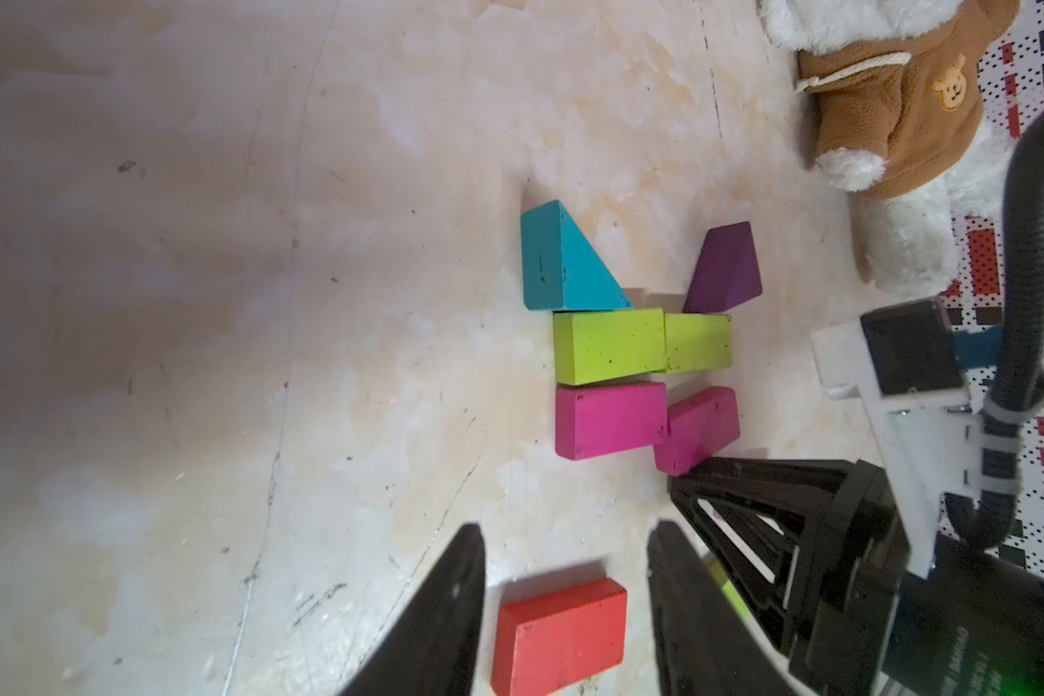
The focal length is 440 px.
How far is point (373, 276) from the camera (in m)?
0.159
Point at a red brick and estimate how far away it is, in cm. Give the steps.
Pixel: (560, 635)
Edge pixels: (494, 658), (625, 622)
Apparent span = sqrt((625 - 494)^2 + (658 - 622)^2) = 136 px
Actual span ≈ 6.1 cm
Distance from the camera = focal length * actual span / apparent span = 440 * 6.1 / 136 = 19.7 cm
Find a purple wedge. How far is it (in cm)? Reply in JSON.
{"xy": [727, 270], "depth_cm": 25.2}
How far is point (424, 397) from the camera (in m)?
0.168
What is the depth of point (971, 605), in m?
0.153
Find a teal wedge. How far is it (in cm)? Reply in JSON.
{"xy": [560, 263], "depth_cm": 17.5}
